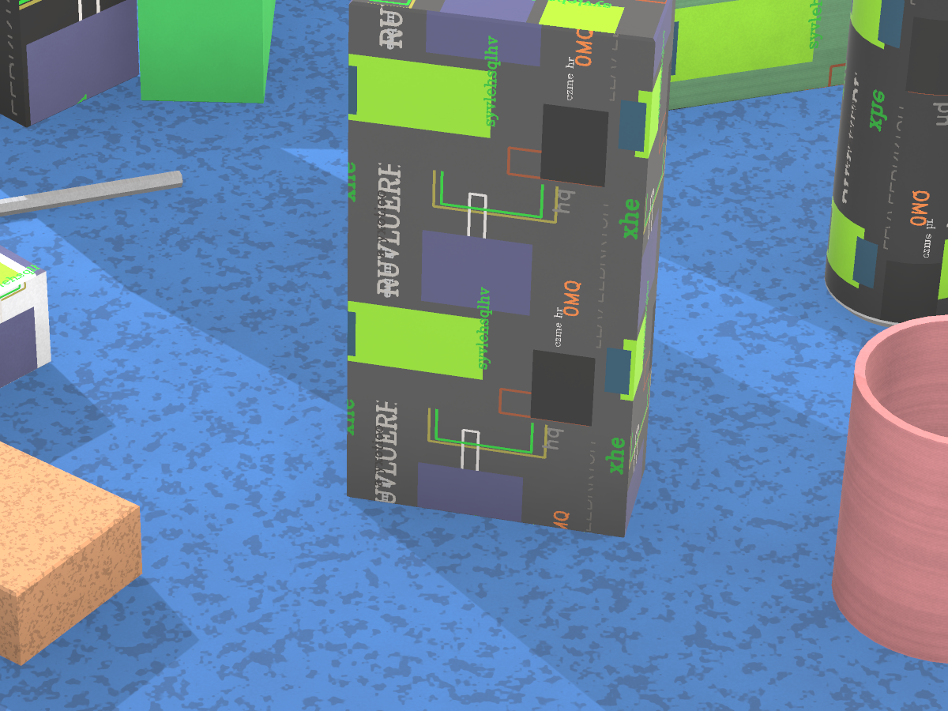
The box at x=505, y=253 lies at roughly 954 millimeters from the camera.
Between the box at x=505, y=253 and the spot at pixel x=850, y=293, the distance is 186 millimeters.
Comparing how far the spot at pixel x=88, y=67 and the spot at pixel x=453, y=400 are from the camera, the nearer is the spot at pixel x=453, y=400.
